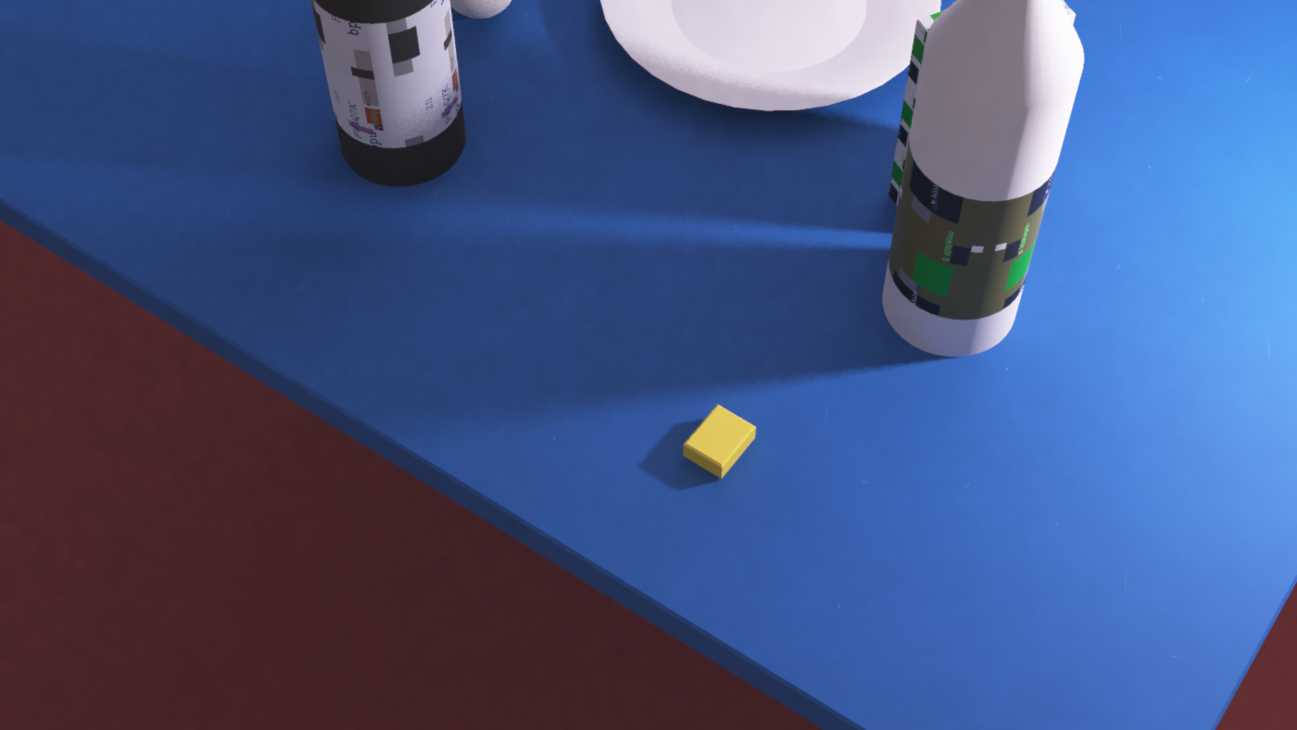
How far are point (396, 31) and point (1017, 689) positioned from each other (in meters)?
0.552

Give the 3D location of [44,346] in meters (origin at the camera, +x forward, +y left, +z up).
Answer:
(2.296, 0.752, 0.024)

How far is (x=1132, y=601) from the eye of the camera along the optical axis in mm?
1090

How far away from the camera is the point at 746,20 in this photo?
136.4 cm

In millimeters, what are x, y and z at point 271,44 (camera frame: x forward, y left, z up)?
(1356, 277, 236)

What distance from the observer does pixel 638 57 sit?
132.0 centimetres

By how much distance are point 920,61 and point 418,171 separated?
1.157 ft

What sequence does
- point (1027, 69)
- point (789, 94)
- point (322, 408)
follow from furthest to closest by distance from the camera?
point (789, 94), point (322, 408), point (1027, 69)

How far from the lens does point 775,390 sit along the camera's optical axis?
117.8 cm

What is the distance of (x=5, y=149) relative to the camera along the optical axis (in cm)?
129.7

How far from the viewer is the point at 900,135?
1.219m

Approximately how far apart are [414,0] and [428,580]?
3.522ft

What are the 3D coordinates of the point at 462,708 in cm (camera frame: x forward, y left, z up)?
(201.4, 20.3, -37.5)

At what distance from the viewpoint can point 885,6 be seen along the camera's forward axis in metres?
1.366

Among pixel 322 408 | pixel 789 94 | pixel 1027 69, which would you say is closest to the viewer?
pixel 1027 69

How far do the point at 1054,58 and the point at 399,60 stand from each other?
1.383 feet

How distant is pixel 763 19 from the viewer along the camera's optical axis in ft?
4.478

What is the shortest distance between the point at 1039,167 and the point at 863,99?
0.948 feet

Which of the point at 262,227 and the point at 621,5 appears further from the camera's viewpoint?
the point at 621,5

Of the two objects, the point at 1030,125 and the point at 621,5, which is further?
the point at 621,5

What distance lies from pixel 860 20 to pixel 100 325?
4.224ft

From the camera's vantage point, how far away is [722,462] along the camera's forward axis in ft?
3.702
